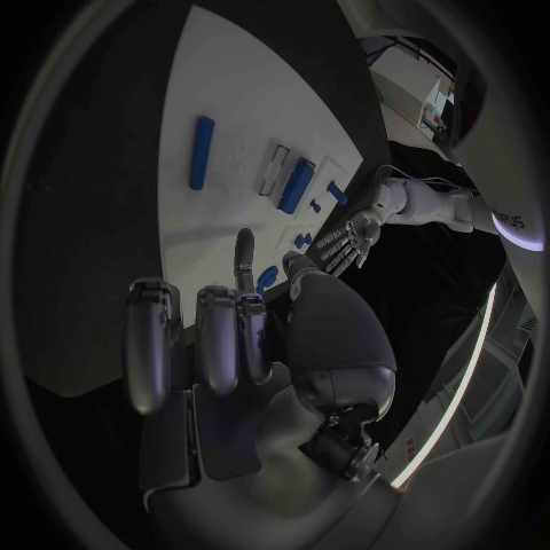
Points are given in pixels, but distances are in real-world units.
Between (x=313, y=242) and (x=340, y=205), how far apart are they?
119 millimetres

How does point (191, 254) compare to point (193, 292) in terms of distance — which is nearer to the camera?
point (191, 254)

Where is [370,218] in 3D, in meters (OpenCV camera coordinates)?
(0.301, -0.136, 0.398)

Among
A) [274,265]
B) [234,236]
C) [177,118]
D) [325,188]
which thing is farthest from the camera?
[274,265]

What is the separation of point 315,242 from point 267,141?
349 millimetres

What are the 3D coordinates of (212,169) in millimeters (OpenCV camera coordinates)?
(-57, -82, 131)

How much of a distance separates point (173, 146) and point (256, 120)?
0.261ft

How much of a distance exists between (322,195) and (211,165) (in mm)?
231

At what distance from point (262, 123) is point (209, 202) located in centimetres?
8.8

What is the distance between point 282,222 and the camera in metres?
0.28

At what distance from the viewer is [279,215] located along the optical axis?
0.838ft

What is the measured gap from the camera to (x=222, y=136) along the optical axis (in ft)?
0.38

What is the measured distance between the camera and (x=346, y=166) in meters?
0.28

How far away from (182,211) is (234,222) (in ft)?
0.25

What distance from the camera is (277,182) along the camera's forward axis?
0.605 feet

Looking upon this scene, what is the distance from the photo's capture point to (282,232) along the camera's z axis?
0.977ft

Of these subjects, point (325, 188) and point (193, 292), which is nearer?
point (193, 292)

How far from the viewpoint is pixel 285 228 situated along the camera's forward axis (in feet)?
0.97

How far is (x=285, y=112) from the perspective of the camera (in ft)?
0.44

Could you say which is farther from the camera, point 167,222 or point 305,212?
point 305,212

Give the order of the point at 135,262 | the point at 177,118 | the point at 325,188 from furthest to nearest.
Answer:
the point at 325,188 → the point at 135,262 → the point at 177,118

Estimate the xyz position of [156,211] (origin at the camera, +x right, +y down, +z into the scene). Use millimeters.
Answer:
(-110, -49, 120)

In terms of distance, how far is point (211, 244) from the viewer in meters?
0.18
